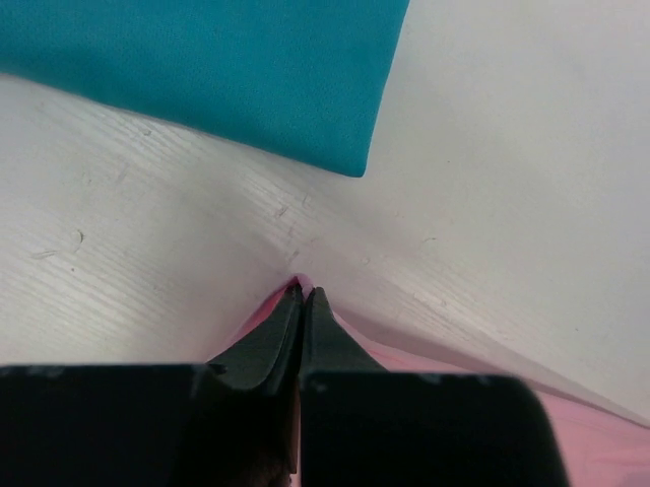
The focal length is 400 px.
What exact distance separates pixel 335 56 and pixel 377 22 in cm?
2.3

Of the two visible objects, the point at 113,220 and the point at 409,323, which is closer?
the point at 113,220

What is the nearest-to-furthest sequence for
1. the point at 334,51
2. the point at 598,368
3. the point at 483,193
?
the point at 334,51
the point at 483,193
the point at 598,368

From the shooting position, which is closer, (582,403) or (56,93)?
(56,93)

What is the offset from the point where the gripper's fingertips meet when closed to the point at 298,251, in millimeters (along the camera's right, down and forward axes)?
(-7, -16, 51)

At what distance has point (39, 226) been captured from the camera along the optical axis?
16.9 cm

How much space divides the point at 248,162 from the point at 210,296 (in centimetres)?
6.7

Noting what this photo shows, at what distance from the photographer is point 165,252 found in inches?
7.24

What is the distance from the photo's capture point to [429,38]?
19.7cm

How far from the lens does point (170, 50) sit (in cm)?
14.2

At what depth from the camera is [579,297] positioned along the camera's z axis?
0.252 metres

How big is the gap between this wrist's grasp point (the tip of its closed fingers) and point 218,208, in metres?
0.067

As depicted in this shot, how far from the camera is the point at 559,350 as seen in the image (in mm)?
256

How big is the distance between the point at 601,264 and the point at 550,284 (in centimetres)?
4.0

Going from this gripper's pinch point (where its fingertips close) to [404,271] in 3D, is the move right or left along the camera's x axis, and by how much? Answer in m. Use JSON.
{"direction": "right", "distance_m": 0.049}

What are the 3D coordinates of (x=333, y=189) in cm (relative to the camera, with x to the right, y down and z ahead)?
(0.5, -2.9, 19.9)

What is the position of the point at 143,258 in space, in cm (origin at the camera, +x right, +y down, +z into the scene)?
(-8.2, 0.5, 18.2)

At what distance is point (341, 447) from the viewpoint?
29mm

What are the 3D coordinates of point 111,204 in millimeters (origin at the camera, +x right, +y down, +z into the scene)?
(-93, -19, 175)

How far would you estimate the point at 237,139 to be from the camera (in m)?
0.166

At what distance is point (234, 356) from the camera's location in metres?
0.081

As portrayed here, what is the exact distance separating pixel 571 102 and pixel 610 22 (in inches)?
1.90

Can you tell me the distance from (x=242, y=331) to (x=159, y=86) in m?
0.116

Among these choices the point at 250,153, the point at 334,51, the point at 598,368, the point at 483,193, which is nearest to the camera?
the point at 334,51

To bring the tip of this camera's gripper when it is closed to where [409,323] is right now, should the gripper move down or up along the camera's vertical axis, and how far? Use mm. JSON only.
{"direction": "down", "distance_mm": 25}

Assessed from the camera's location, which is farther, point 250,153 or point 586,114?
point 586,114

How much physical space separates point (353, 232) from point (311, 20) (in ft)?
0.322
